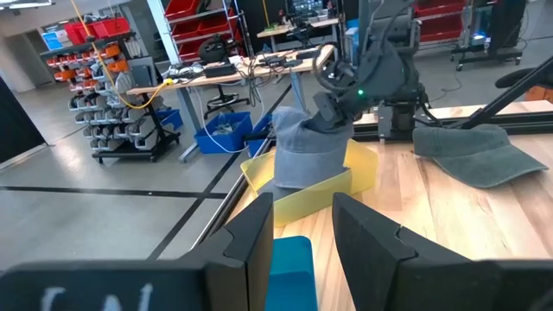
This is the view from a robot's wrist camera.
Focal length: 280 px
Operator: From where this photo was taken, how far away is pixel x=43, y=253?
1. 0.78 m
2. 0.48 m
3. 1.27 m
4. 2.06 m
Robot: 4
Operator: Figure out whether pixel x=147, y=64 or pixel x=305, y=211 is nearer the camera.
1. pixel x=305, y=211
2. pixel x=147, y=64
Robot: 1
Operator: Report the depth value at pixel x=220, y=47.
1. 2.74 m
2. 5.65 m
3. 1.91 m
4. 3.94 m
Robot: 1
Operator: Checking: how far is pixel x=112, y=31 from my camera right now?
1. 0.25 m
2. 2.55 m
3. 0.54 m
4. 1.18 m
Robot: 2
Operator: What is the depth value of pixel x=190, y=168?
1. 1.70 m
2. 2.74 m
Robot: 2
Operator: Estimate depth: pixel x=166, y=173.
1. 2.77 m
2. 1.40 m
Robot: 1
Operator: Based on this photo, what's the distance between pixel x=43, y=253 and pixel x=112, y=31?
1. 3.47 m
2. 1.95 m
Robot: 2
